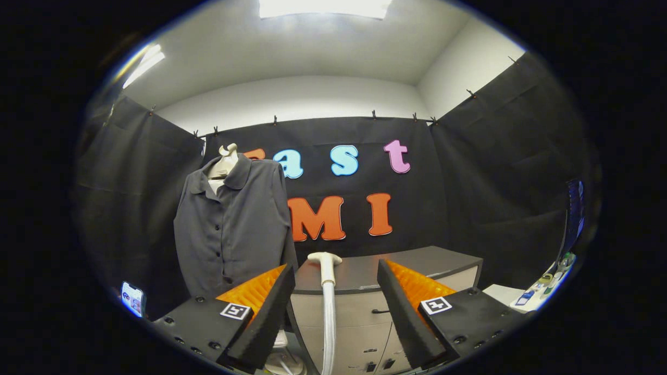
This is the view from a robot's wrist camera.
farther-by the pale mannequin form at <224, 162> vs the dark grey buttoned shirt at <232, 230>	0.116 m.
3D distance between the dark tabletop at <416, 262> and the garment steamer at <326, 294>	0.345 m.
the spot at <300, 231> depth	1.198 m.
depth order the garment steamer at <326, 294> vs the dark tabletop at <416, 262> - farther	The dark tabletop.
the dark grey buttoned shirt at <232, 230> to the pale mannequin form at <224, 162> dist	0.314 m.
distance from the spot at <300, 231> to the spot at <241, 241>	0.743 m.
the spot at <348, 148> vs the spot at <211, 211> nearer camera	The spot at <211, 211>.
